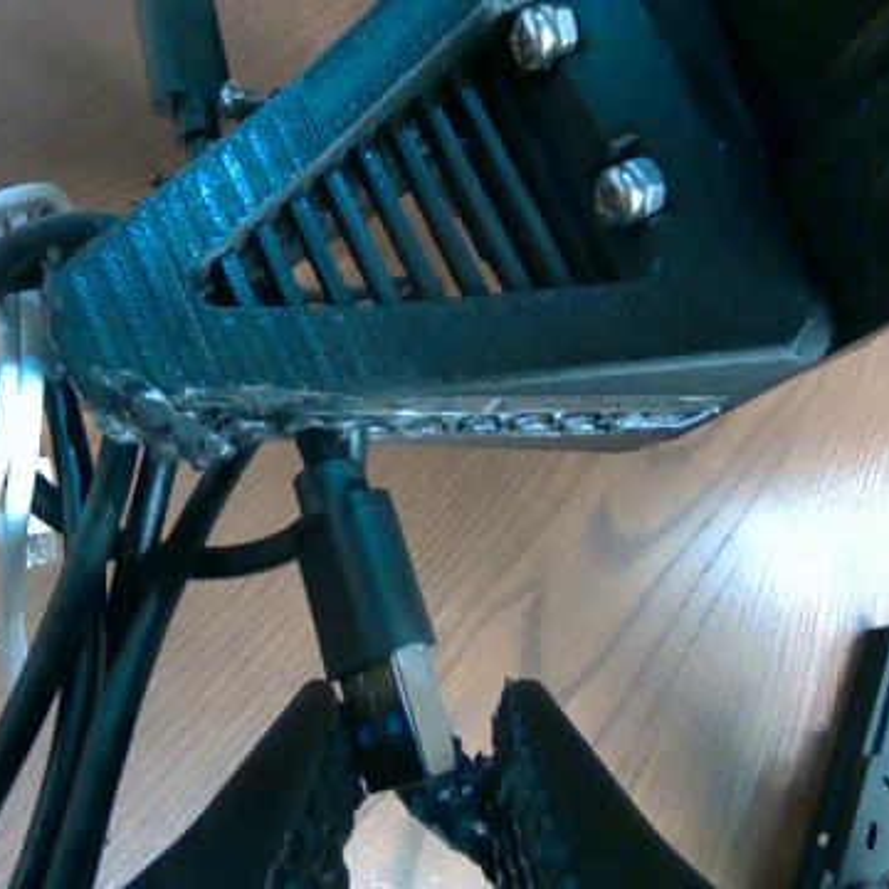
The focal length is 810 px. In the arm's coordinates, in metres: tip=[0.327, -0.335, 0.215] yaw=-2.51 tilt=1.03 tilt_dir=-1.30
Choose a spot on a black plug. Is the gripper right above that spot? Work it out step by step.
Black plug: pixel (369, 601)
Going straight down, the gripper lands at: (421, 729)
Error right in the image: about -0.014 m
Error up in the image: about 0.011 m
Image right, in the arm's axes = (cos(yaw), sin(yaw)) = (cos(-2.51), sin(-2.51)) = (-0.807, -0.590)
Image up, in the arm's axes = (-sin(yaw), cos(yaw)) = (0.590, -0.807)
Move = error right * image right + error up * image up = -0.014 * (-0.807, -0.590) + 0.011 * (0.590, -0.807) = (0.018, -0.001) m
Target = tip + move = (0.327, -0.335) + (0.018, -0.001) = (0.345, -0.336) m
Distance to move = sqrt(0.018^2 + (-0.001)^2) = 0.018 m
Lined up (within 0.02 m)? 0.018 < 0.02, so yes
